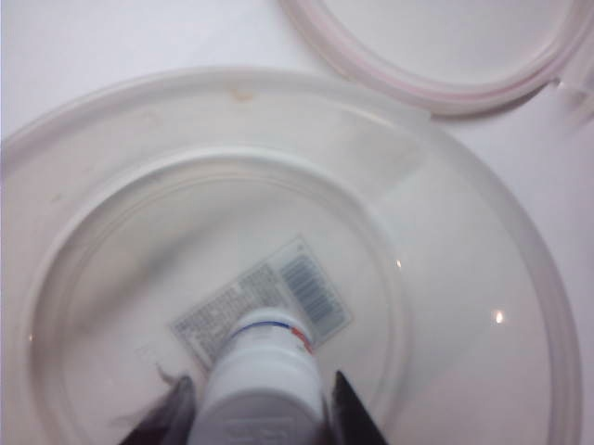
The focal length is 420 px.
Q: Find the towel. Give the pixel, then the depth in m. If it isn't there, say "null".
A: null
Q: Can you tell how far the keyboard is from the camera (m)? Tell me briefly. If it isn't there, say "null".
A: null
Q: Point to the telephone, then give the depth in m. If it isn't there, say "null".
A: null
Q: Where in the image can you see the small white medicine bottle? If it isn't there, say "null".
A: [264, 375]
Q: Tell me the distance from the viewpoint to pixel [332, 260]. Use m. Tell me briefly.
A: Its depth is about 0.164 m.
